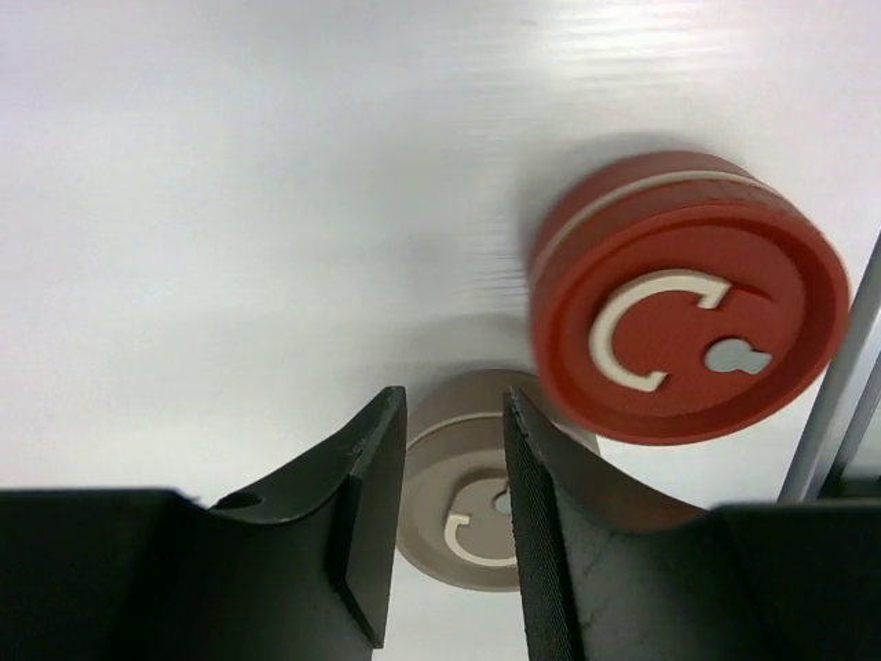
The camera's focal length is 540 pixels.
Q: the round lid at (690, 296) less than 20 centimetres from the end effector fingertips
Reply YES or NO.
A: YES
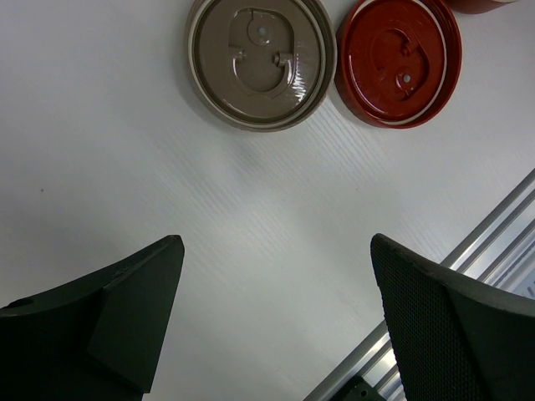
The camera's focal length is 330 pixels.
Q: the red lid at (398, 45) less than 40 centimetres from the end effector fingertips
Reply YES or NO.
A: YES
